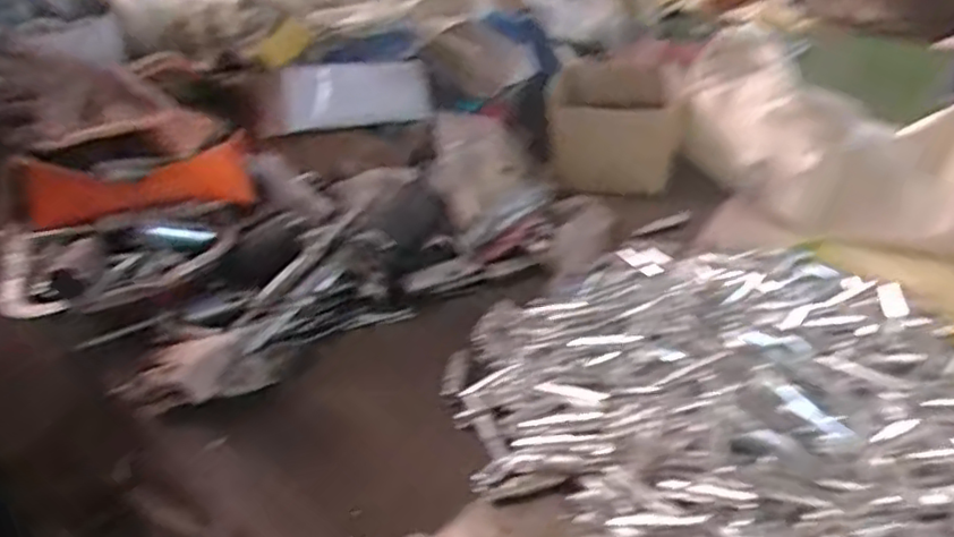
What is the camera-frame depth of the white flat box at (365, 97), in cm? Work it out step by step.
Edge pixels: (280, 101), (429, 87)
Actual span across the view ≈ 15.9 cm
Span in pixels = √((429 - 280)² + (101 - 87)²) = 150 px
Focal length ≈ 700 px
Distance from the camera = focal length · actual span / span in pixels = 700 · 15.9 / 150 = 74.2 cm
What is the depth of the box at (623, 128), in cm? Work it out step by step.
Edge pixels: (548, 129), (682, 129)
Actual span across the view ≈ 16.4 cm
Span in pixels = 682 - 548 = 134 px
Distance from the camera = focal length · actual span / span in pixels = 700 · 16.4 / 134 = 85.7 cm
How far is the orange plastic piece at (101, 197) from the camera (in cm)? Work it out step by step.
Edge pixels: (19, 197), (246, 166)
Actual span across the view ≈ 20.6 cm
Span in pixels = √((246 - 19)² + (197 - 166)²) = 229 px
Distance from the camera = focal length · actual span / span in pixels = 700 · 20.6 / 229 = 63.0 cm
